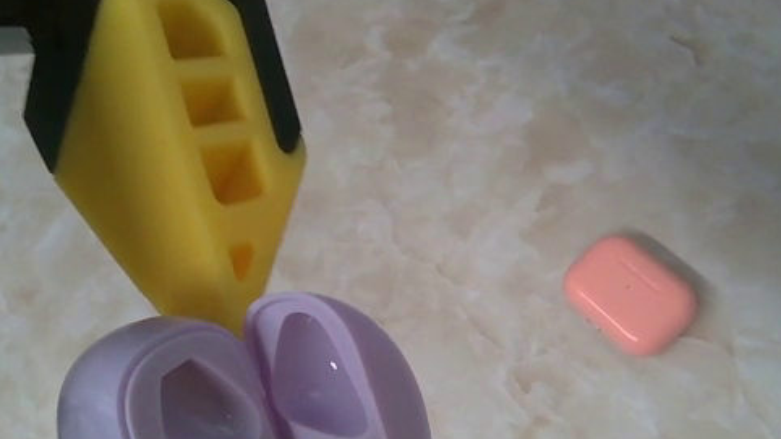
Question: To drag the open purple charging case at (x=232, y=434) toward the middle of the image, which side of it do you hold, left or right?
[A] left [B] right
Answer: [B] right

Question: Suppose a sheet of paper hides the photo's right half. Would most of the shut coral-red case at (x=629, y=294) be hidden?
[A] no [B] yes
Answer: [B] yes

Question: Is the shut coral-red case at (x=629, y=294) less or more of a hazard to an arm working on the right side of the view than to one on the left?
[A] less [B] more
Answer: [B] more

